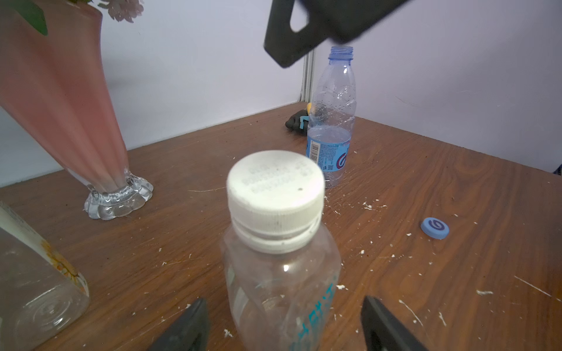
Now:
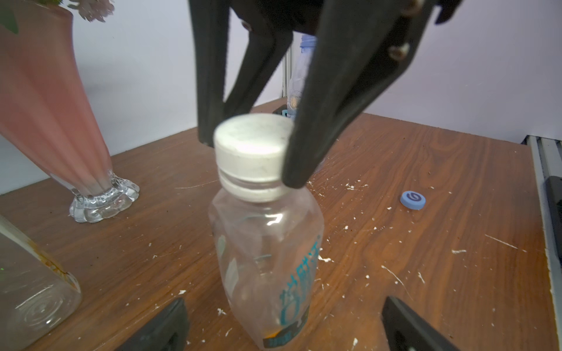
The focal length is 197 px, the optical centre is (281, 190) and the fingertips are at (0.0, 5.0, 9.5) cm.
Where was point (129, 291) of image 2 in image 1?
[136, 299]
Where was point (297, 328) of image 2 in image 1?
out of view
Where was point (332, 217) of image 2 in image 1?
[348, 238]
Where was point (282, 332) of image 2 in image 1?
out of view
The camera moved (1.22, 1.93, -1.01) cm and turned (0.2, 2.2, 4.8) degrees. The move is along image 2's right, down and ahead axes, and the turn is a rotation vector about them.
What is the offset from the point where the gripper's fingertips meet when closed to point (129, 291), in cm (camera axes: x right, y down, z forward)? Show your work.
In image 1: (136, 299)
Lens distortion: small
Without the rotation = (136, 299) rotated by (-0.2, -2.2, -4.8) degrees = (134, 316)
Parallax in y = 316 − 291 = 25 px
Pixels from centre = 316 − 190 = 126 px
Depth = (focal length × move down − pixels from centre × move ahead) / parallax = (197 × 1.93 − 126 × (-1.01)) / 25 = (380.21 − (-127.26)) / 25 = 507.47 / 25 = 20.3 cm
Right of the camera ≈ -15.8 cm
Down from the camera ≈ 9.7 cm
From the fingertips = (right, down, depth) − fingertips = (-15.8, 9.7, 20.3) − (0.0, 5.0, 9.5) = (-15.8, 4.7, 10.8) cm
Is that point where the fingertips would close? no
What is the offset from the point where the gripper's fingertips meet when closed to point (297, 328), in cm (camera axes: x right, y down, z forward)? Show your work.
In image 1: out of view, so can't triangulate
Depth ≈ 15.5 cm
Right of the camera ≈ 1.3 cm
Down from the camera ≈ 10.1 cm
From the fingertips = (right, down, depth) − fingertips = (1.3, 10.1, 15.5) − (0.0, 5.0, 9.5) = (1.3, 5.1, 6.0) cm
Is that point where the fingertips would close? no
